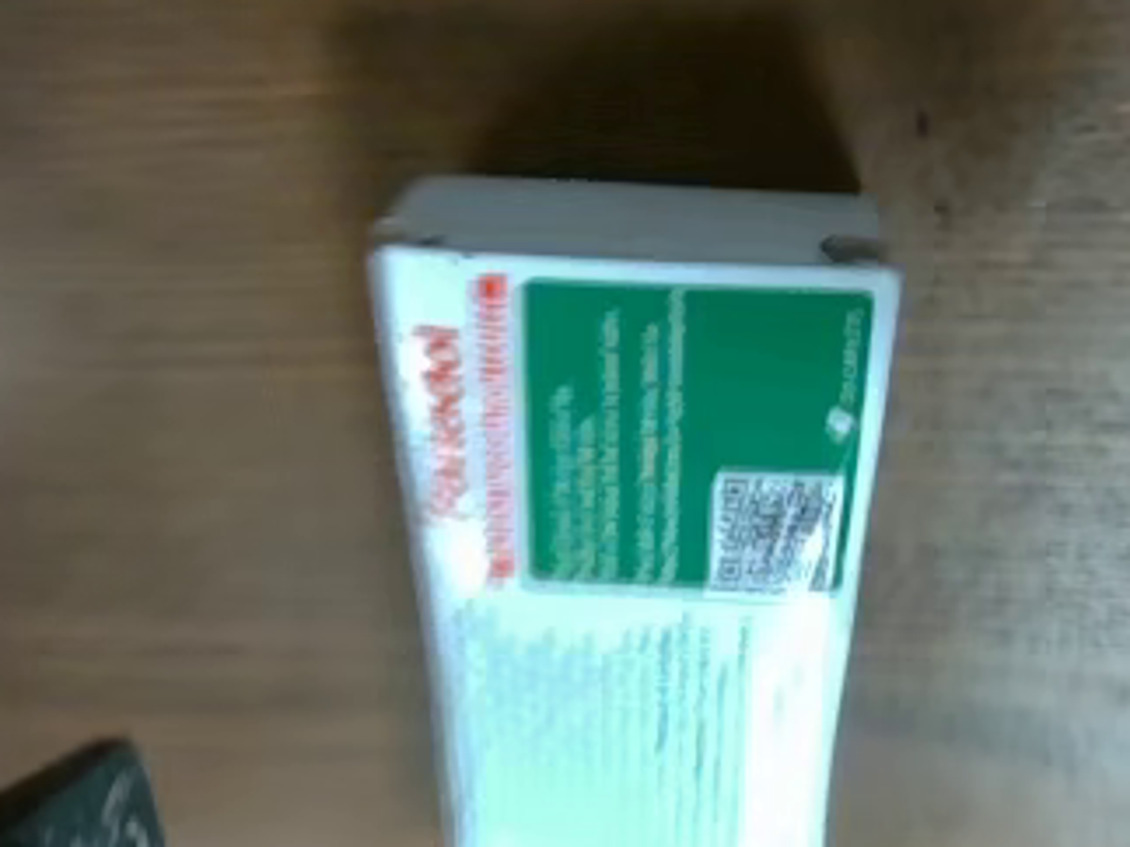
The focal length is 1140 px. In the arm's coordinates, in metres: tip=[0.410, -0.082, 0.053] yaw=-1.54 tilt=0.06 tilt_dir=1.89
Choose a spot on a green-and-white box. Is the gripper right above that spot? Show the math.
Green-and-white box: pixel (634, 330)
Spot straight below the gripper: (715, 591)
Error right in the image ≈ -0.008 m
Error up in the image ≈ 0.030 m
Image right, in the arm's axes = (cos(yaw), sin(yaw)) = (cos(-1.54), sin(-1.54)) = (0.031, -1.000)
Image up, in the arm's axes = (-sin(yaw), cos(yaw)) = (1.000, 0.031)
Move = error right · image right + error up · image up = -0.008 · (0.031, -1.000) + 0.030 · (1.000, 0.031) = (0.030, 0.009) m
Target = tip + move = (0.410, -0.082) + (0.030, 0.009) = (0.440, -0.073) m
Length of the move = √(0.030² + 0.009²) = 0.031 m
Lined up (within 0.02 m)? 0.031 ≥ 0.02, so no
